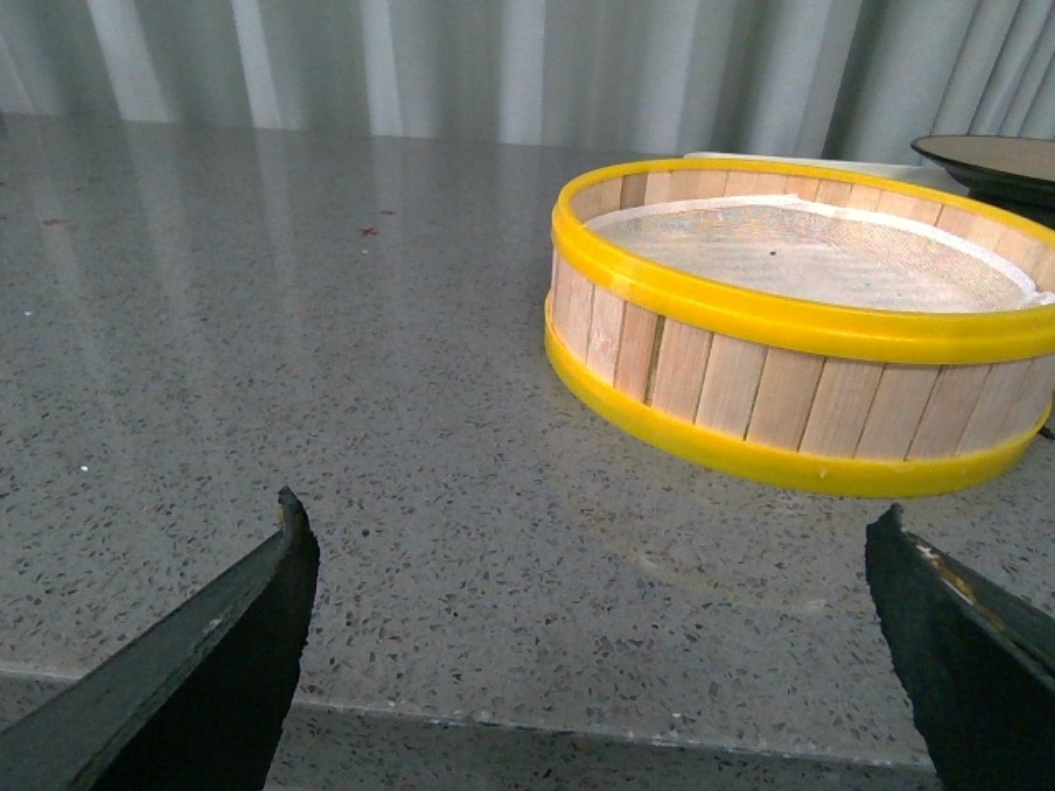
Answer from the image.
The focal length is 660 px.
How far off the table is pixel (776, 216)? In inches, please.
1.5
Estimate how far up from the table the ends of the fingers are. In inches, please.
2.7
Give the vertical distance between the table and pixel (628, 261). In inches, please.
2.5
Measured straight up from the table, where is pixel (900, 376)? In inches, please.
1.8
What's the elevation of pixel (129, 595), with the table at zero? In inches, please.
0.0
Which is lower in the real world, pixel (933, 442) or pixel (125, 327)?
pixel (125, 327)
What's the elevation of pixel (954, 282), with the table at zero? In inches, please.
1.1
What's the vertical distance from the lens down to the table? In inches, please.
5.5
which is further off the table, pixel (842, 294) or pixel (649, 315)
pixel (649, 315)
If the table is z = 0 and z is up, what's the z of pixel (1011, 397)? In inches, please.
1.4
